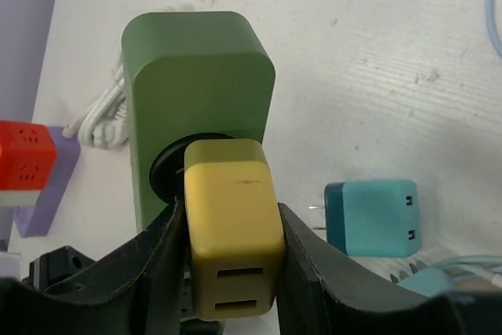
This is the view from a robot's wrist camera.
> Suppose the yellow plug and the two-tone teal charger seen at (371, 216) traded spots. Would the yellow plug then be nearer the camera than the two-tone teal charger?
no
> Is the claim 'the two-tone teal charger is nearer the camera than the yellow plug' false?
yes
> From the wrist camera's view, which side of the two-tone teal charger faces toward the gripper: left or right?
left
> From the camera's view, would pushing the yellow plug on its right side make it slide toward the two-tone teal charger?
no
